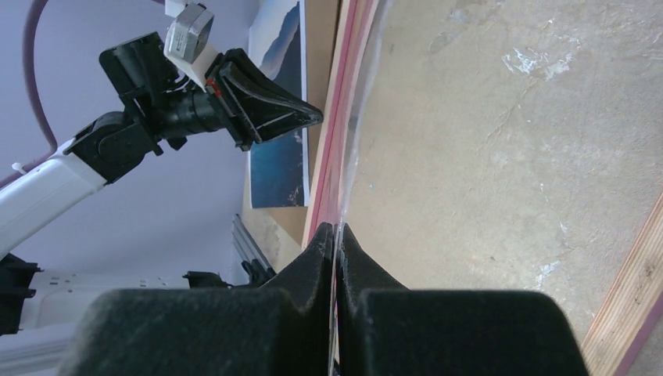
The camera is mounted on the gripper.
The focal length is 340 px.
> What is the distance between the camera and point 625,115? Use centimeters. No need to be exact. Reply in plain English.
Roughly 17 cm from the viewpoint.
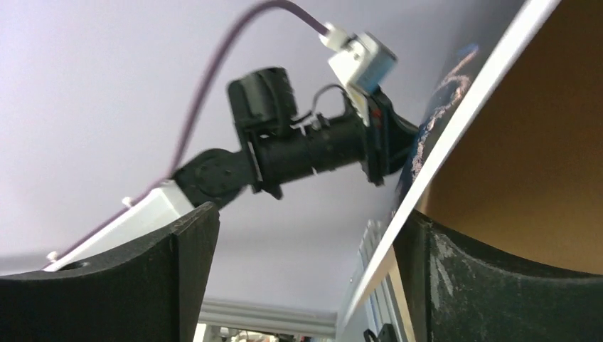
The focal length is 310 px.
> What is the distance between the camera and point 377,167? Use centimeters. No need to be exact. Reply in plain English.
Roughly 33 cm from the viewpoint.
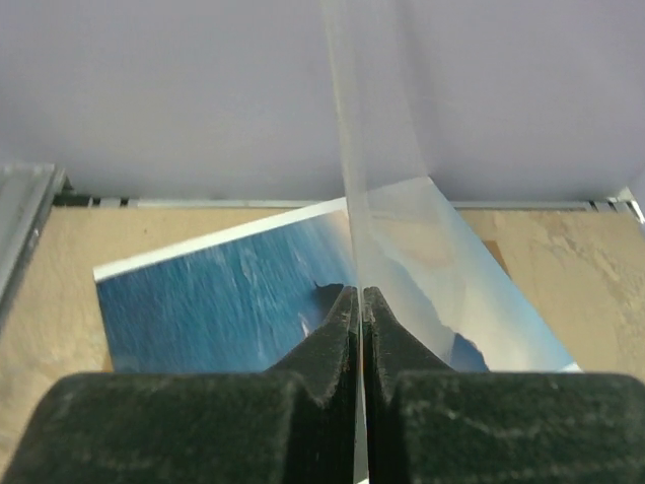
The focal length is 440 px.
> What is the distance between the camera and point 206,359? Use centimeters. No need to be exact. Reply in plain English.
Roughly 40 cm from the viewpoint.
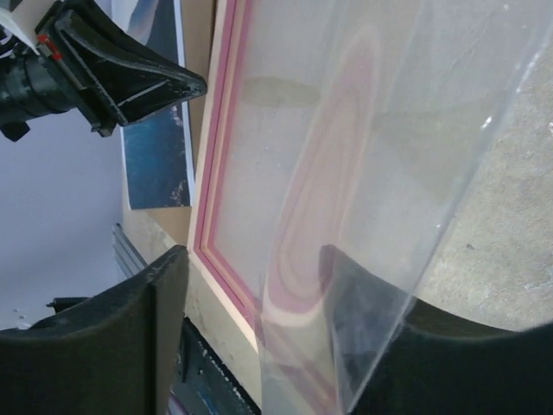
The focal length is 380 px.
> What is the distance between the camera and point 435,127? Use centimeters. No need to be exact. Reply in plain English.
Roughly 19 cm from the viewpoint.
